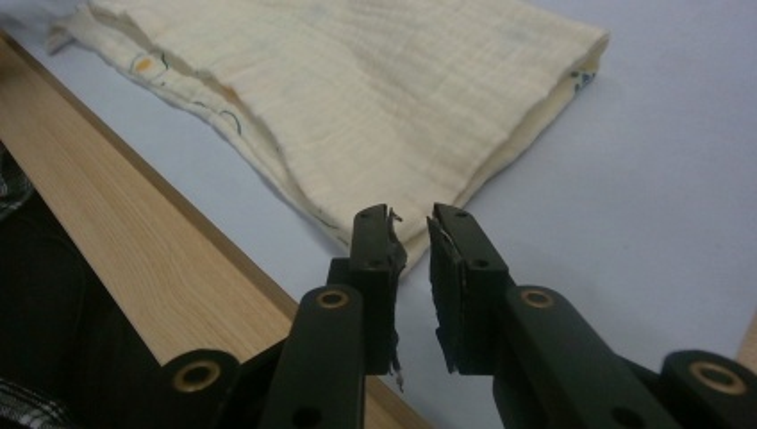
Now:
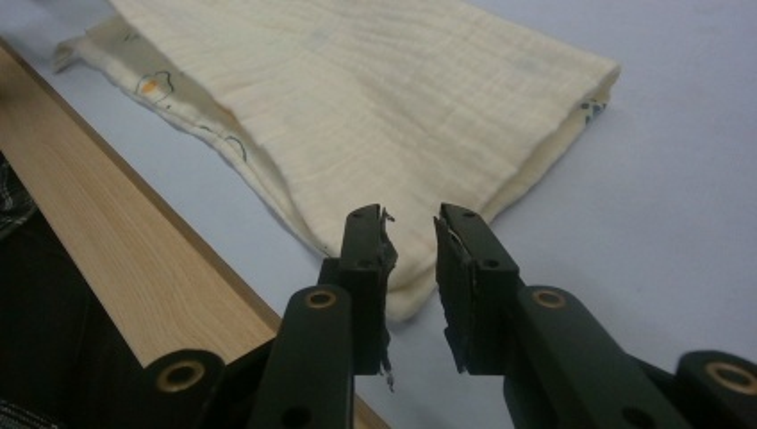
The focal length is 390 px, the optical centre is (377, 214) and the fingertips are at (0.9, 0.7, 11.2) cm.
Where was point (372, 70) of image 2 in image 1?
[366, 42]
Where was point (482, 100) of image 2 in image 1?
[474, 69]
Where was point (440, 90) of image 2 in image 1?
[431, 58]
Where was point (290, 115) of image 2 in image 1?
[288, 88]
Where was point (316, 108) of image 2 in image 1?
[309, 80]
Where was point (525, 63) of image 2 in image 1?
[516, 32]
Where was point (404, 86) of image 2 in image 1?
[397, 56]
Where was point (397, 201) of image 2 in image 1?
[391, 168]
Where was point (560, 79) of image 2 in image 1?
[549, 47]
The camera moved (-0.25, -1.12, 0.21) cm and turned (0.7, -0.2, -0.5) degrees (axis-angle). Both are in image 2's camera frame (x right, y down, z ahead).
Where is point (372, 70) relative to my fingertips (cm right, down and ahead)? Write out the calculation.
Match in image 1: (366, 42)
Lens distortion: small
With the camera's turn undone = (366, 42) rotated by (-0.7, 0.2, 0.5) degrees = (369, 48)
Disparity in y = 48 - 70 = -22 px
Pixels from centre = 48 - 214 = -166 px
Depth = (focal length * move down - pixels from centre * move ahead) / disparity = (390 * (-1.12) - (-166) * 0.21) / (-22) = (-436.8 - (-34.86)) / (-22) = -401.94 / (-22) = 18.3 cm
Right of the camera = (x - centre x) * depth / focal length = (372 - 377) * 18.3 / 390 = -0.2 cm
Down from the camera = (y - centre y) * depth / focal length = (70 - 214) * 18.3 / 390 = -6.8 cm
From the fingertips = (right, down, depth) - fingertips = (-0.2, -6.8, 18.3) - (0.9, 0.7, 11.2) = (-1.1, -7.5, 7.1) cm
Between the fingers? no
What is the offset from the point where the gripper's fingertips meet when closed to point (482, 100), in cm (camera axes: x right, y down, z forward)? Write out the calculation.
Match in image 1: (474, 69)
Lens distortion: small
With the camera's turn undone = (474, 69) rotated by (-0.7, 0.2, 0.5) degrees = (476, 75)
Disparity in y = 75 - 100 = -25 px
Pixels from centre = 75 - 214 = -139 px
Depth = (focal length * move down - pixels from centre * move ahead) / disparity = (390 * (-1.12) - (-139) * 0.21) / (-25) = (-436.8 - (-29.19)) / (-25) = -407.61 / (-25) = 16.3 cm
Right of the camera = (x - centre x) * depth / focal length = (482 - 377) * 16.3 / 390 = 4.4 cm
Down from the camera = (y - centre y) * depth / focal length = (100 - 214) * 16.3 / 390 = -4.8 cm
From the fingertips = (right, down, depth) - fingertips = (4.4, -4.8, 16.3) - (0.9, 0.7, 11.2) = (3.5, -5.5, 5.1) cm
Between the fingers? no
